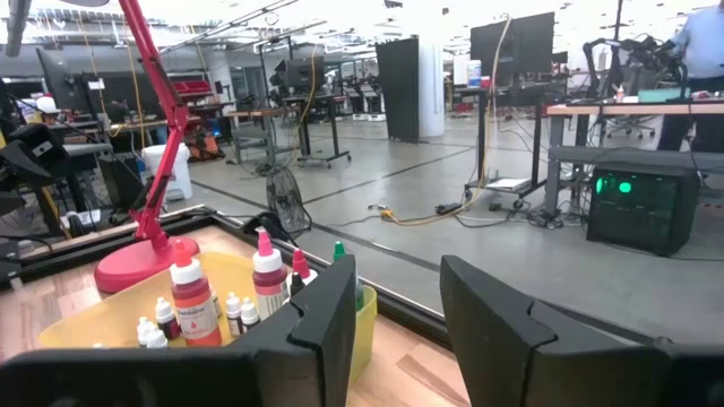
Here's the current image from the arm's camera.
(1) From this vantage point, how far off is the point at (346, 89) (m)? Number only.
Solution: 5.53
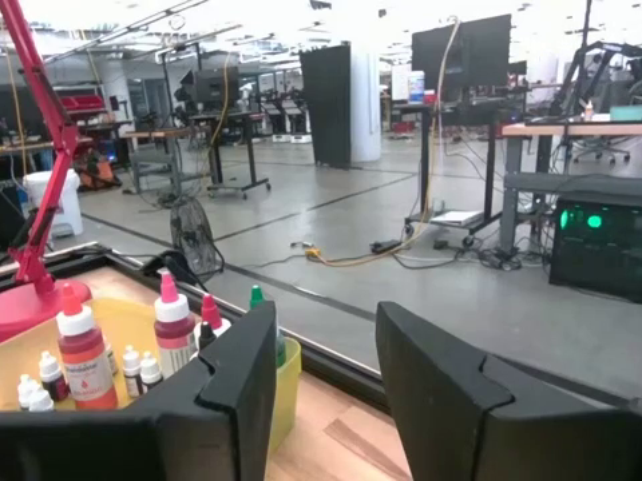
(2) From this vantage point, how far off is the point at (300, 282) (m)? Number only.
Solution: 2.70
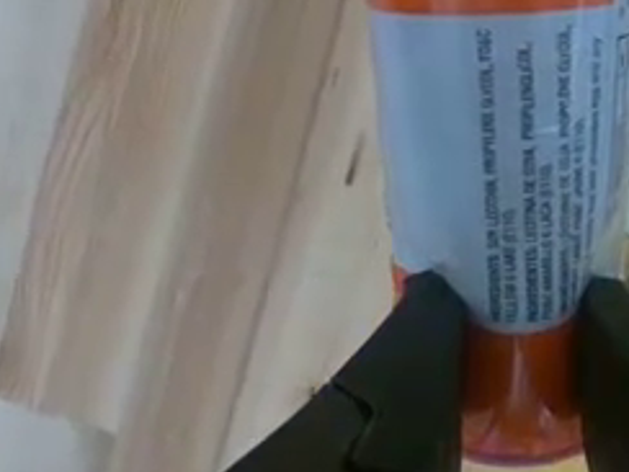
(3) From this vantage point, how far off is the point at (418, 194) (m)? Number only.
Solution: 0.10
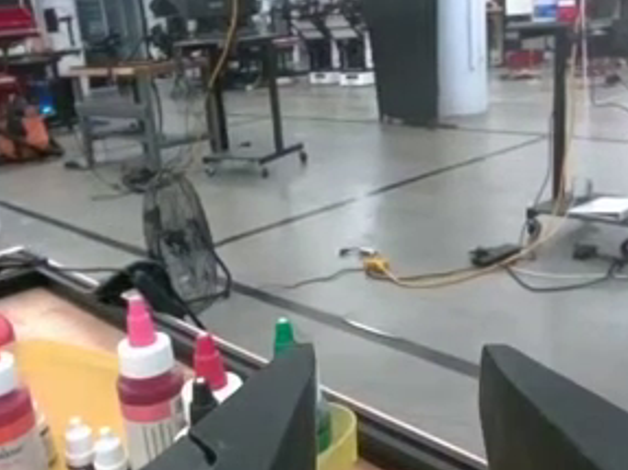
(4) From this vantage point, how far off is the point at (539, 171) (m)? Number only.
Solution: 4.30
